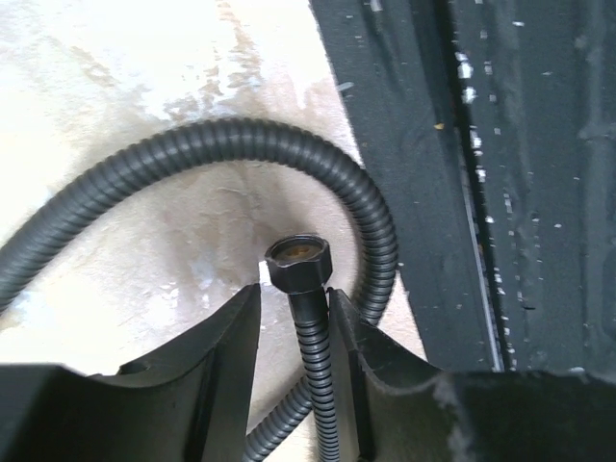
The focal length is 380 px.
How far must the fingertips go to be at the hose end nut seen at 298,260?
Answer: The distance from the fingertips to the hose end nut seen at 298,260 is 0.9 in.
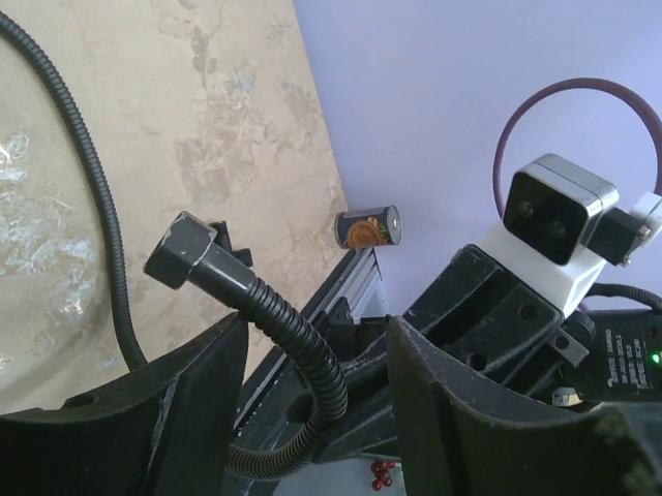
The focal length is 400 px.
How far must the fingertips go to be at the ribbed hose seen at 33,57?
Answer: The distance from the fingertips to the ribbed hose seen at 33,57 is 12.9 in.
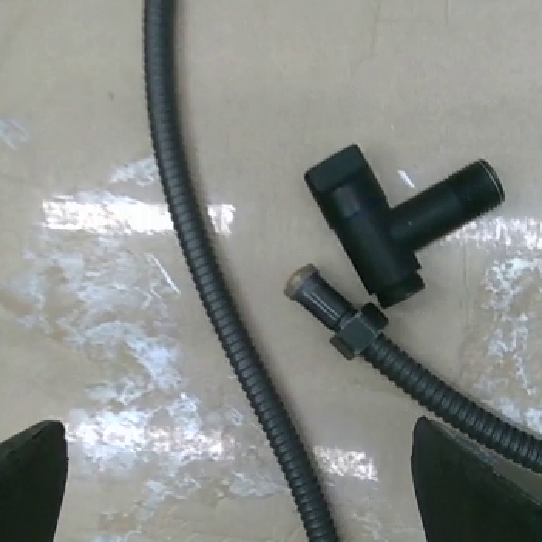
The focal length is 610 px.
How far must the fingertips go to be at the thin dark hose seen at 294,459?
Answer: The distance from the fingertips to the thin dark hose seen at 294,459 is 4.9 in.
